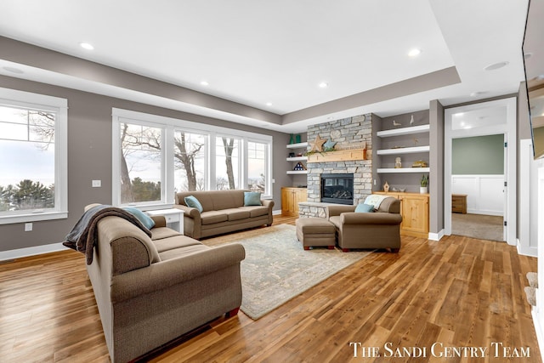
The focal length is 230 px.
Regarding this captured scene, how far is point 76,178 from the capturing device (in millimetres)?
3834

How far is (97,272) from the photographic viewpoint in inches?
72.6

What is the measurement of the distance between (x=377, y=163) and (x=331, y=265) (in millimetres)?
3431

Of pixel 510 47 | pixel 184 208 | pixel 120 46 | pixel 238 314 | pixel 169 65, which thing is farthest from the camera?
pixel 184 208

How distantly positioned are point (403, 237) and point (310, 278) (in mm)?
2871

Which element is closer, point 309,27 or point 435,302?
point 435,302

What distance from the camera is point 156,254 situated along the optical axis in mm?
1644

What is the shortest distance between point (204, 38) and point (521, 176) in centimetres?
502

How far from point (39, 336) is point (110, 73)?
3.51 meters

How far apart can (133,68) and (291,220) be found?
15.7 ft

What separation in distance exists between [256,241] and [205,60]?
10.1 ft

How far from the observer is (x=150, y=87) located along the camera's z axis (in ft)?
13.3

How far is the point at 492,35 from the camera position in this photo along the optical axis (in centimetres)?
230

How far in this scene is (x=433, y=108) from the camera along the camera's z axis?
4.35 m

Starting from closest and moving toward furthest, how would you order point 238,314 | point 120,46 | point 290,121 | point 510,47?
1. point 238,314
2. point 510,47
3. point 120,46
4. point 290,121

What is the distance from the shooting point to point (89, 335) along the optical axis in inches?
68.9

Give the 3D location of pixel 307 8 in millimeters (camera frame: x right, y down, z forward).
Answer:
(356, -1748, 2332)

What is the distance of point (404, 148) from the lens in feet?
16.9

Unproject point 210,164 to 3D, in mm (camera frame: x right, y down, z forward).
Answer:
(-1538, -424, 5773)

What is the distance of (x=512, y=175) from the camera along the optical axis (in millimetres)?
3838

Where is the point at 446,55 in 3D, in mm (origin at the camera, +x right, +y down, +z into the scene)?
(2418, -1742, 3203)

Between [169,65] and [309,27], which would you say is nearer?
[309,27]

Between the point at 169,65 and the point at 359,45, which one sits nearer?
the point at 359,45
